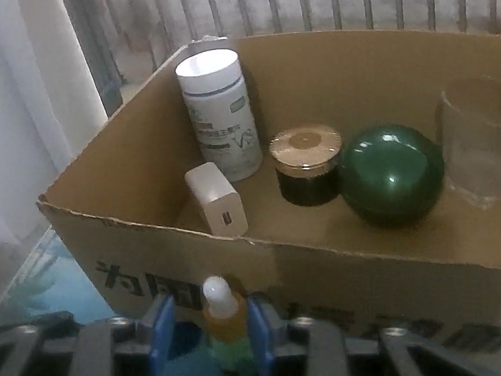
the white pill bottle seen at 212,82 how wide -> 5.0 cm
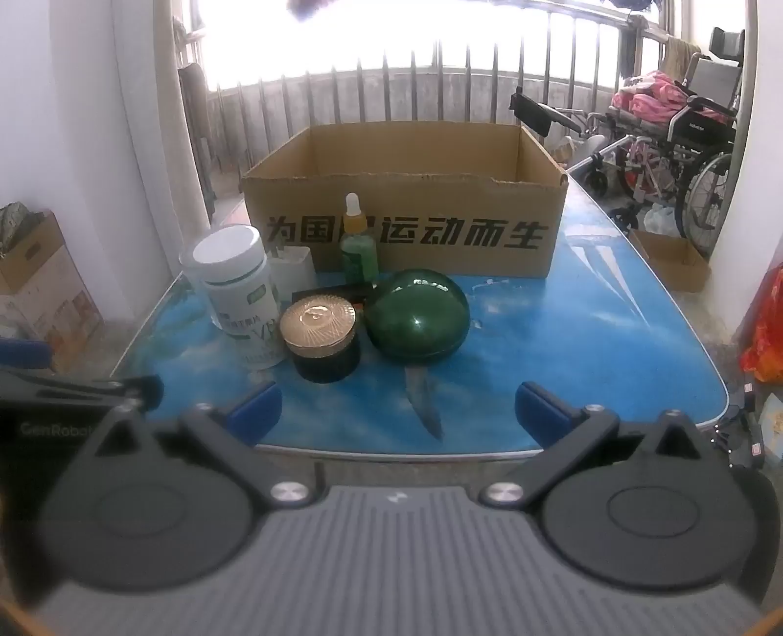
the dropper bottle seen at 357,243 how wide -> 2.9 cm
